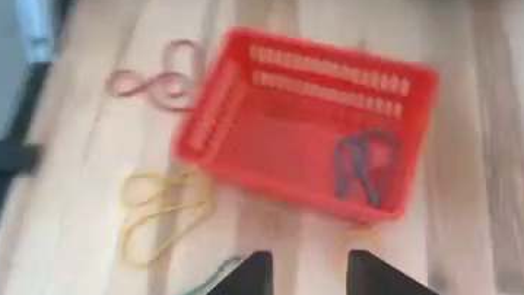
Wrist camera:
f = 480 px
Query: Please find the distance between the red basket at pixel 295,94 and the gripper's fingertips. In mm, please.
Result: I estimate 288 mm.
